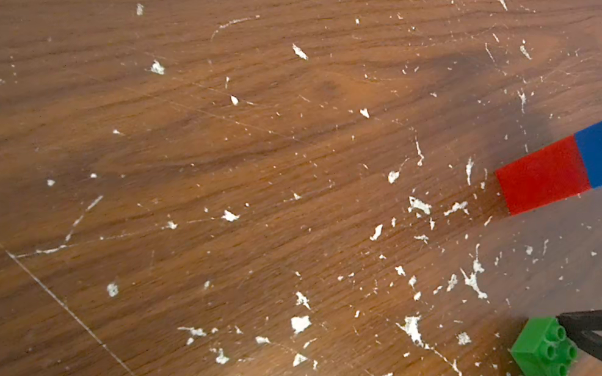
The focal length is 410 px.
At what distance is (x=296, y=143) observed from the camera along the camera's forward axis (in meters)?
0.220

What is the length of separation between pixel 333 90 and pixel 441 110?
0.264 ft

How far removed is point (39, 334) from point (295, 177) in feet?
0.396

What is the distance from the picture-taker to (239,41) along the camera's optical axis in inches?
8.72

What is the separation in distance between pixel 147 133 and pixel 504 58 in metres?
0.258

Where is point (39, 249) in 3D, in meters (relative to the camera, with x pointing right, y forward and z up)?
(-0.094, 0.165, -0.023)

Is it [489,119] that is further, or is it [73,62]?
[489,119]

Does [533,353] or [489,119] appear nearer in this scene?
[533,353]

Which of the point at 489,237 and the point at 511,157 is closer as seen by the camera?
the point at 489,237

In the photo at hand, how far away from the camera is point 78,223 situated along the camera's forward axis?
0.564ft

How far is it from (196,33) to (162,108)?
4.0 centimetres

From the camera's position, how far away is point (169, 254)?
181 mm

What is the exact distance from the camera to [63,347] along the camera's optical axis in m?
0.158

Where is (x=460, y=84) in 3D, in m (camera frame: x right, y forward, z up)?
(0.111, 0.283, 0.065)

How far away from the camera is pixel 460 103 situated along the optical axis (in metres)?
0.279

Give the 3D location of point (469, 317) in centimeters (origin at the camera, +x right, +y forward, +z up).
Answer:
(10.6, 23.7, -7.6)

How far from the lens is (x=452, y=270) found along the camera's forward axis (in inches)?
9.47

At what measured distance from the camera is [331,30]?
0.811 ft

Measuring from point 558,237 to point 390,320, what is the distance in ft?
0.559

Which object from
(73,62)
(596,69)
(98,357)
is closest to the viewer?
(98,357)

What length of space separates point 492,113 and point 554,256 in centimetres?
11.1

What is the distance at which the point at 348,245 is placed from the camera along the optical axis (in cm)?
21.6

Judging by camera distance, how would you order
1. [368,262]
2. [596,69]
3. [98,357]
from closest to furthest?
[98,357] → [368,262] → [596,69]
